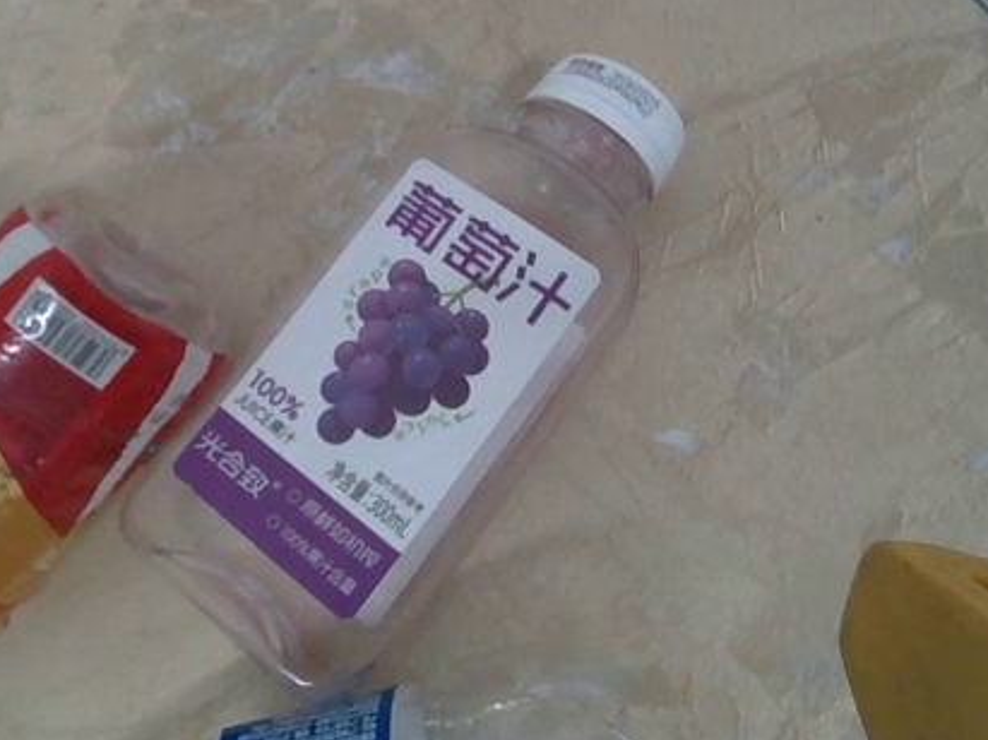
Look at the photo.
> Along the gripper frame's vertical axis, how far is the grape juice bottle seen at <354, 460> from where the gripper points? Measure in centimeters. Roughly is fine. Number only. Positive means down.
6
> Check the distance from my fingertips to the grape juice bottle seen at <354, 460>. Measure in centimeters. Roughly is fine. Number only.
11
